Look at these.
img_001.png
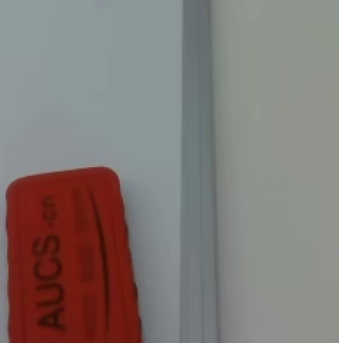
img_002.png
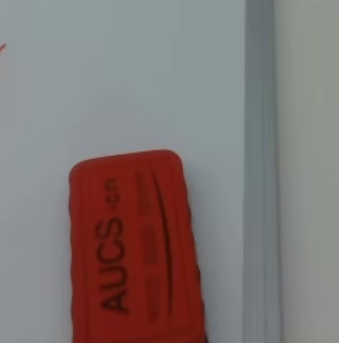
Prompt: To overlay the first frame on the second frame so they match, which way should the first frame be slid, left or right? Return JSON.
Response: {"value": "right"}

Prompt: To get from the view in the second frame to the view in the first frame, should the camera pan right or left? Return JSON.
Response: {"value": "right"}

